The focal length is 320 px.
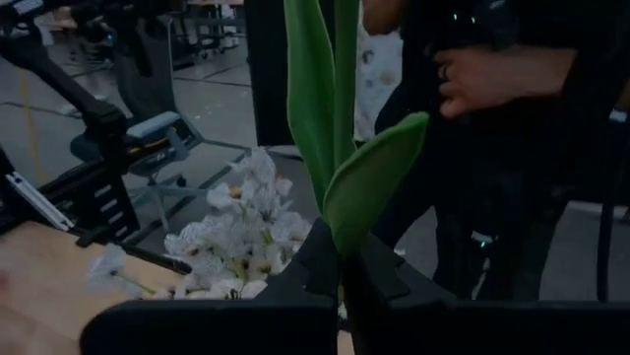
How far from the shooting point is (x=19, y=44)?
699mm

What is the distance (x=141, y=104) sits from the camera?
1.742m

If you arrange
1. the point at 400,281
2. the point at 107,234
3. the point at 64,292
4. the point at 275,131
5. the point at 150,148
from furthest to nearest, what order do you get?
the point at 275,131 → the point at 150,148 → the point at 107,234 → the point at 64,292 → the point at 400,281

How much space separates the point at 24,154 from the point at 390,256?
355.1 centimetres

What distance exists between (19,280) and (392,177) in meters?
0.713

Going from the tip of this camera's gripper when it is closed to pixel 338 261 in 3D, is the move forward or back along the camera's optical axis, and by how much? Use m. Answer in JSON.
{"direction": "back", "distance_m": 0.033}

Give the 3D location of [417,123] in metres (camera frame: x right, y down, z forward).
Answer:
(0.024, -0.013, 0.075)

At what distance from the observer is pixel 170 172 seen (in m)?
2.411

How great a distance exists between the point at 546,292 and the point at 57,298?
1.906 metres

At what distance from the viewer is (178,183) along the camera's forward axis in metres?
2.273

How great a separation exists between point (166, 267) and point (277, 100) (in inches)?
82.45

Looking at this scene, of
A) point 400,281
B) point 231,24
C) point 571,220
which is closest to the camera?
point 400,281

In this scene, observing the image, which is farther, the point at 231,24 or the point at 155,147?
the point at 231,24

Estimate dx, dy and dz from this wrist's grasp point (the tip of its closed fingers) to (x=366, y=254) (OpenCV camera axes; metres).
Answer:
(0.002, -0.001, -0.031)

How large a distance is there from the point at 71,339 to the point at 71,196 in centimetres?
41.7

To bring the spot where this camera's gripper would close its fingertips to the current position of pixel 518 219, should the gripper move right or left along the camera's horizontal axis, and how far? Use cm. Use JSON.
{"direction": "right", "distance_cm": 15.6}

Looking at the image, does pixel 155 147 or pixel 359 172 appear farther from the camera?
pixel 155 147

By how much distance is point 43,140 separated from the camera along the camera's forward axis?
112.18 inches

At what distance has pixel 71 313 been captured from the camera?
0.480 m

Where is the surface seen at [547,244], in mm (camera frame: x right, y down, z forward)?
(182, 50, 249)

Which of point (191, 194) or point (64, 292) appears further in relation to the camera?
point (191, 194)

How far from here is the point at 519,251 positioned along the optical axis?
25.6 centimetres

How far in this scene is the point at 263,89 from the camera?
8.095 feet

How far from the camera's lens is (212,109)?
374.1 centimetres

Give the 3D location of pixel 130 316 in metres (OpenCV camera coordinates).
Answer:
(-0.021, 0.015, 0.035)

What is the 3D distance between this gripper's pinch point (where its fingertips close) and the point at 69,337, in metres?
0.535

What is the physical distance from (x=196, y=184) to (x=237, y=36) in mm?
4272
